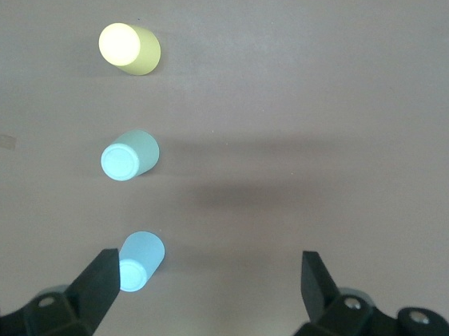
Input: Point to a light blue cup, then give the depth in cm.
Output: [138, 261], 48.0cm
